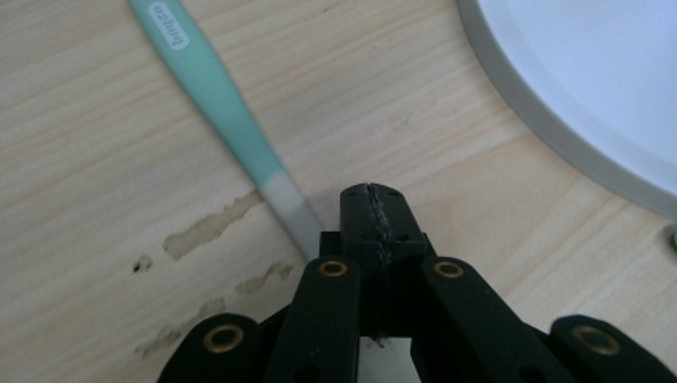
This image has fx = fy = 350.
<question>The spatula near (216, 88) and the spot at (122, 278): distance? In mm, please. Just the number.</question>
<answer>73</answer>
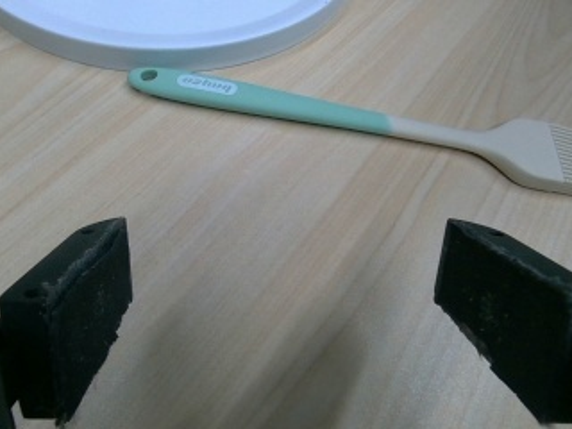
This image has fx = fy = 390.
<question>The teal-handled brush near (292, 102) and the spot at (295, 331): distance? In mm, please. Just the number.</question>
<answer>90</answer>
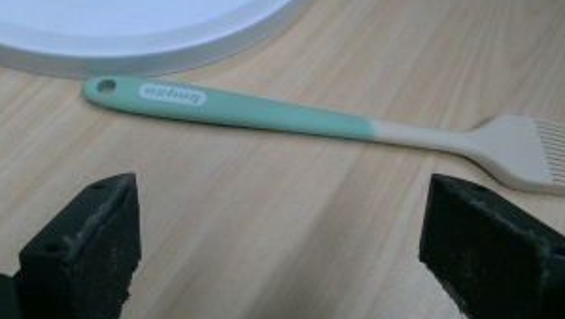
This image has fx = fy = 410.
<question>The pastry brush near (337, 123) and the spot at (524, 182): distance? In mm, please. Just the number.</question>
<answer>73</answer>
